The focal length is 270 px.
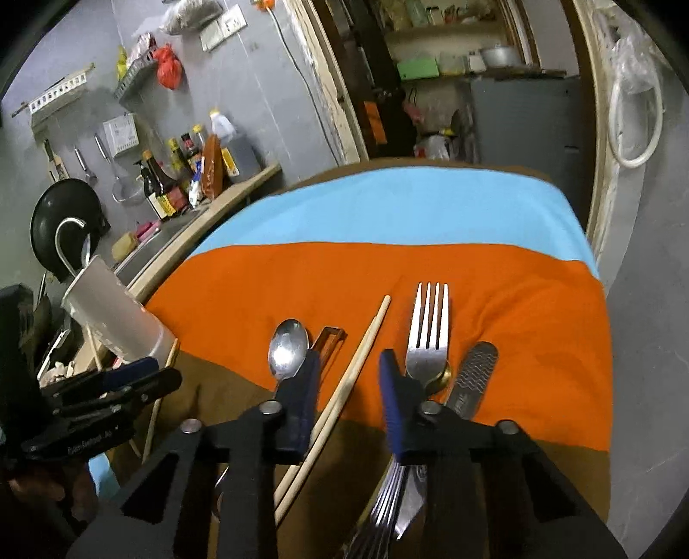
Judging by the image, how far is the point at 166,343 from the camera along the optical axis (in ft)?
0.734

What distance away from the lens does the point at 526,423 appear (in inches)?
3.97

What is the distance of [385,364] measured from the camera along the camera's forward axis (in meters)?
0.111

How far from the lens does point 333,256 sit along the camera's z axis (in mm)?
244

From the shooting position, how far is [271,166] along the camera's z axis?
0.718 m

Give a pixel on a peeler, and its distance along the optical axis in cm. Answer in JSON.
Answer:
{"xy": [329, 340], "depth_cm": 17.8}

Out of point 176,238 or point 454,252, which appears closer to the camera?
point 454,252

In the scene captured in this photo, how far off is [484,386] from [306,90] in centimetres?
71.7

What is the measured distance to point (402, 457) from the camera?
0.063 meters

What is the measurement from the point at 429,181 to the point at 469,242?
0.121 metres

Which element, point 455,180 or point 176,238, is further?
point 176,238

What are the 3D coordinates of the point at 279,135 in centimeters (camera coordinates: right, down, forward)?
(-19.1, -44.4, 64.8)

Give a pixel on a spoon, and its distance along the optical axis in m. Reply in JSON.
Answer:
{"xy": [287, 350], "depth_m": 0.173}

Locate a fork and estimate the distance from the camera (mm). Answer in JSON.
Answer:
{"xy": [426, 330], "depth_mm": 157}

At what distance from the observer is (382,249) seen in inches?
9.09

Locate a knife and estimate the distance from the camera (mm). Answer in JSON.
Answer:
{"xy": [474, 378], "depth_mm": 130}

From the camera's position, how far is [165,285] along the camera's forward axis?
34.7 cm

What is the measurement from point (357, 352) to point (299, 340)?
1.65 inches

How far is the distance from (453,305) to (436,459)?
127 millimetres

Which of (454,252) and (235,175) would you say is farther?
(235,175)

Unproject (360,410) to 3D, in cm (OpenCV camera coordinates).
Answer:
(0.8, 6.7, 13.6)
